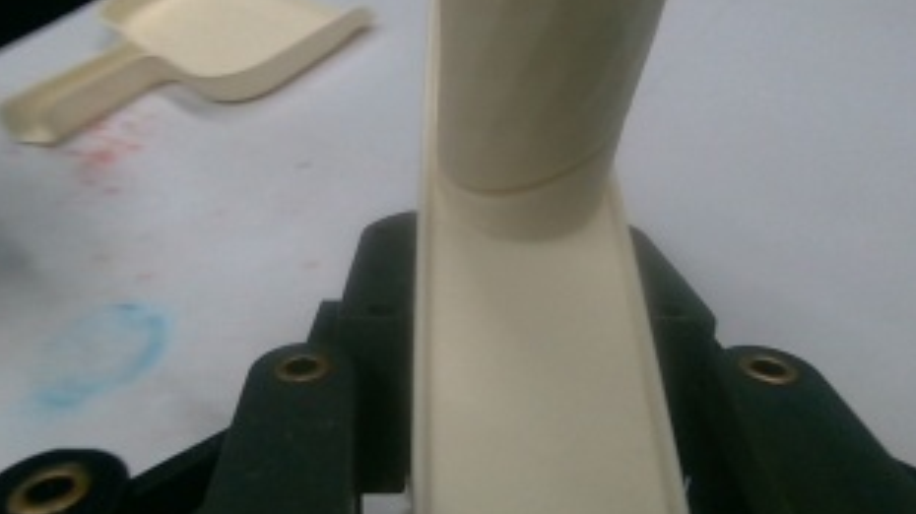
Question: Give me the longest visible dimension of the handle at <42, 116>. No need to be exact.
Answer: Around 87mm.

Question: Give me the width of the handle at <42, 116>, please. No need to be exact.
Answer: Around 29mm.

